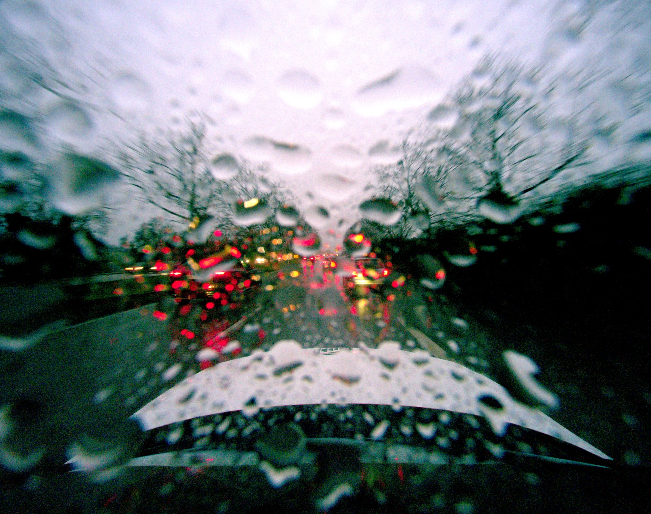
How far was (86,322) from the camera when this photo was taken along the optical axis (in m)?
5.87

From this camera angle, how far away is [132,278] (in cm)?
1698

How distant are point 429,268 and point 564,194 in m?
9.30

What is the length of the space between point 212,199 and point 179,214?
276cm

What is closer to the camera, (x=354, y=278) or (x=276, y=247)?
(x=354, y=278)

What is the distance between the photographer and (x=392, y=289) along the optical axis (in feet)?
30.8

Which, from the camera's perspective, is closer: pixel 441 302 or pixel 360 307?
pixel 441 302

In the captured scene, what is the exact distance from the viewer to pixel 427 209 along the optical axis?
80.5 ft

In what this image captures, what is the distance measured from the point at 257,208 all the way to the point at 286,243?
2511cm

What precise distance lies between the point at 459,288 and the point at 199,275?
9.74 m

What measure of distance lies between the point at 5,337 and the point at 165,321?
99.3 inches

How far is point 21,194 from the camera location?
29.7 meters

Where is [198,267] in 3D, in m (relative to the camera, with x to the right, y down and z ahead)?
(-3.65, 0.32, 6.78)

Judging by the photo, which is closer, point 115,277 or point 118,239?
point 115,277

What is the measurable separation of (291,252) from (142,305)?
43.0 m

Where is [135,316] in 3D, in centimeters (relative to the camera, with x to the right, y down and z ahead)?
(-485, 149, 607)

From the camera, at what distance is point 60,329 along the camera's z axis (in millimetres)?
5356

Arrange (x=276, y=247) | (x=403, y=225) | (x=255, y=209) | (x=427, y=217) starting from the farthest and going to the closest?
(x=276, y=247), (x=403, y=225), (x=255, y=209), (x=427, y=217)

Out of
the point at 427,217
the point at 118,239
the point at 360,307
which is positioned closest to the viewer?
the point at 360,307

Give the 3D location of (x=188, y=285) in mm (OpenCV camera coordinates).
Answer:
(-3823, 806, 6593)

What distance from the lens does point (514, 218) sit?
12277 millimetres

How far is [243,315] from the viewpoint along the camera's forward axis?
6164mm

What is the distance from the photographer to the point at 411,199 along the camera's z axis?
66.1 feet
